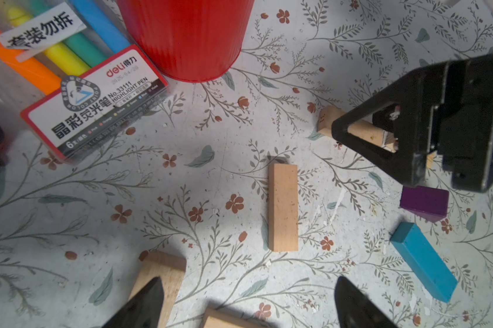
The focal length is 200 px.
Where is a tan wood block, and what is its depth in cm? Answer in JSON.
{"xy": [282, 195], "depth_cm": 18.2}
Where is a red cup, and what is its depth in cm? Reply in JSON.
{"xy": [188, 34], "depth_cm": 13.3}
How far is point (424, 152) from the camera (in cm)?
12.3
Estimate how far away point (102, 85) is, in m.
0.149
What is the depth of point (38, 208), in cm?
14.5
